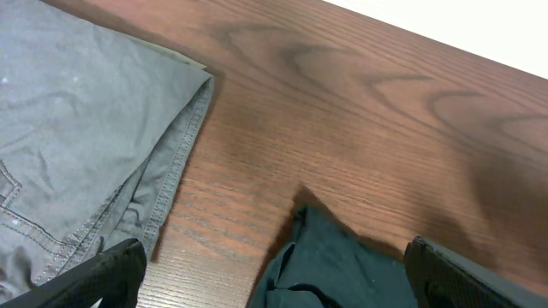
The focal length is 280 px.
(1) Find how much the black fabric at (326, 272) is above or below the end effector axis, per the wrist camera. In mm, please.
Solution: down: 174
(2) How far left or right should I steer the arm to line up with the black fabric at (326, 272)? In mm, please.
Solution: right: 55
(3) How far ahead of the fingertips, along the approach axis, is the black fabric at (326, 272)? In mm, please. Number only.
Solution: 142
